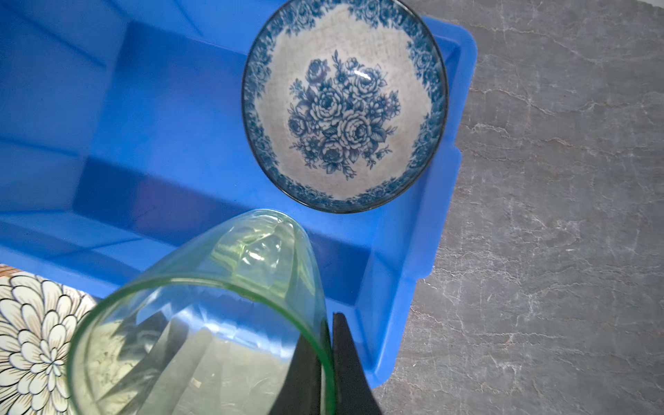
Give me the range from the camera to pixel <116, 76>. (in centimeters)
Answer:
About 26 cm.
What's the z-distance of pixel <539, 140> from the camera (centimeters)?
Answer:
About 26 cm.
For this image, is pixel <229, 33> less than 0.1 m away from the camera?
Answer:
No.
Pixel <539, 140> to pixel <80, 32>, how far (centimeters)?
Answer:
About 49 cm.
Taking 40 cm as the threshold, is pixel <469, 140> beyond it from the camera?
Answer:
No.
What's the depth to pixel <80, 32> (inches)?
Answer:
About 9 in.
